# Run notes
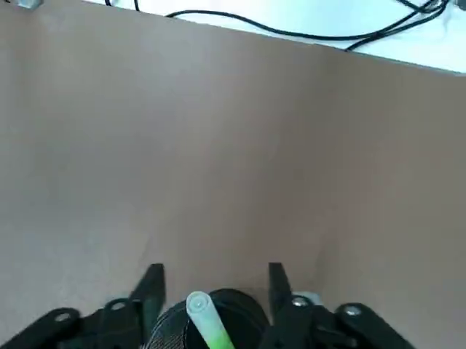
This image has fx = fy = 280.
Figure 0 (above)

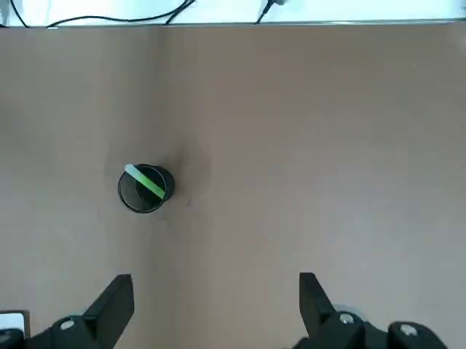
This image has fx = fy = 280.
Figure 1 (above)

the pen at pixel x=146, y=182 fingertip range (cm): 40.6
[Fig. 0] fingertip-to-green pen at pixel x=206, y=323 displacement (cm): 0.8 left, 3.6 down, 0.9 forward
